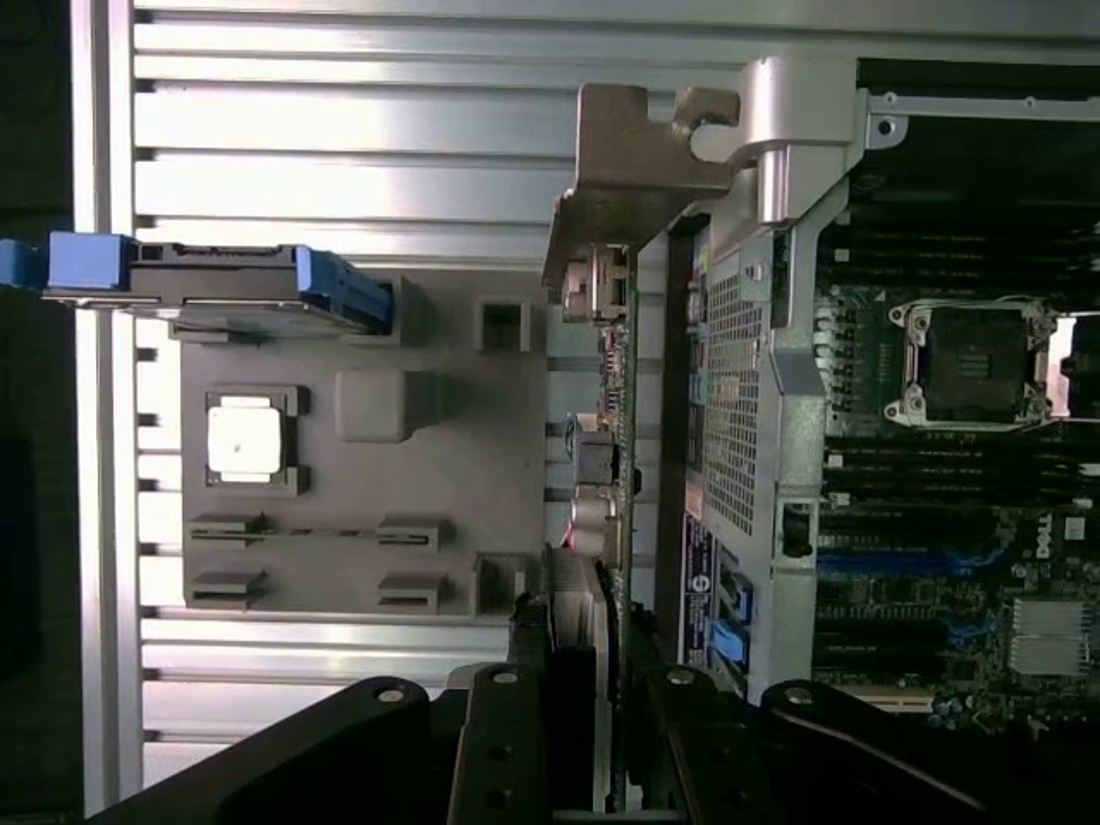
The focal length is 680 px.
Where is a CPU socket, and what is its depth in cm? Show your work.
Pixel: (975, 353)
Endpoints: (904, 365), (1045, 365)
Size in pixels = 1045 - 904 = 141 px
Real size ~ 8.1 cm
Distance = focal length * real size / size in pixels = 680 * 8.1 / 141 = 39.1 cm
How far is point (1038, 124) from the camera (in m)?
0.244
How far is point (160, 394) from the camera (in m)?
0.412
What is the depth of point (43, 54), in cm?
121.2
